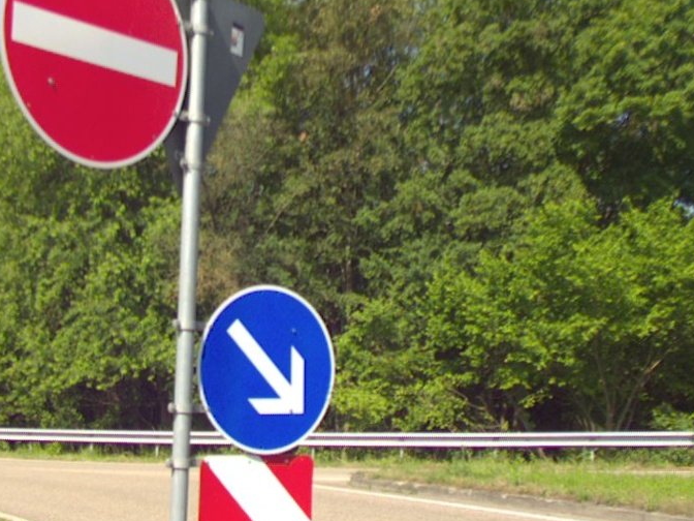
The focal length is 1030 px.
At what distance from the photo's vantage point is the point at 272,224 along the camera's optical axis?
38.0 metres

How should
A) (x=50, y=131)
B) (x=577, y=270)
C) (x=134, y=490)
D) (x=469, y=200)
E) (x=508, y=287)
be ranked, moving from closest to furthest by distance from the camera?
(x=50, y=131) < (x=134, y=490) < (x=577, y=270) < (x=508, y=287) < (x=469, y=200)

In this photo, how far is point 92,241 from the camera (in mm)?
31207

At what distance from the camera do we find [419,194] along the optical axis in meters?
33.7

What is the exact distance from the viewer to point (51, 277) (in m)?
34.3

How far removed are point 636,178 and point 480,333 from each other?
8.53m

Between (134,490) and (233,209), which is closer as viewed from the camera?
(134,490)

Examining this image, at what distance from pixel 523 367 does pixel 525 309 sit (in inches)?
159

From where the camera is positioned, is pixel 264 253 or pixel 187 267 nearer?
pixel 187 267

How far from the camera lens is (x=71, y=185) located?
37794 millimetres

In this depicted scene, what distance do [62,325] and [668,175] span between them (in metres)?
19.8

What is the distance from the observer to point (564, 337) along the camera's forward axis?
2844 centimetres

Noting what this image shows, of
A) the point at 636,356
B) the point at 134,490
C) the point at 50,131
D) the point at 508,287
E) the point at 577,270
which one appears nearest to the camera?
the point at 50,131

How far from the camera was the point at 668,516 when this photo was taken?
11632 millimetres

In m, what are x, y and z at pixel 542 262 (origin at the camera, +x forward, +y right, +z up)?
(28.34, 4.89, -0.10)

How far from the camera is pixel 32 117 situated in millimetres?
3042

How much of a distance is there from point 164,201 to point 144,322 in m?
8.04

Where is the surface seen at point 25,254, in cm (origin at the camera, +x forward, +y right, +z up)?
(3313, -1061, 31)

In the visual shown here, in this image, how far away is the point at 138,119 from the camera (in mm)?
3369

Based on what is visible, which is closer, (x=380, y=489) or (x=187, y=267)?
(x=380, y=489)

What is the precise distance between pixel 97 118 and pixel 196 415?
31646 millimetres

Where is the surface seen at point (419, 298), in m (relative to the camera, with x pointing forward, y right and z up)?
(33.83, 2.19, -1.20)

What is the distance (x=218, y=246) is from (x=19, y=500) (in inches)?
695
